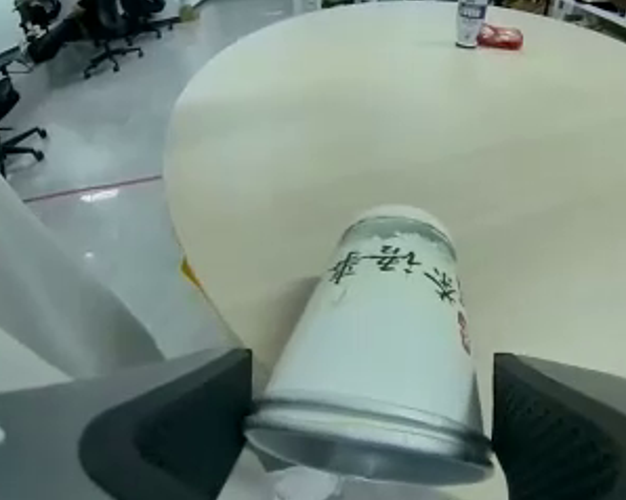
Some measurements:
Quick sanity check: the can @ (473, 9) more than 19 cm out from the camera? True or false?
True
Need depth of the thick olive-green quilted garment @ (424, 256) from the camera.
Can't see any thick olive-green quilted garment
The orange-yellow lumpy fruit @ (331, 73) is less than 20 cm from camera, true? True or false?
Not in this picture
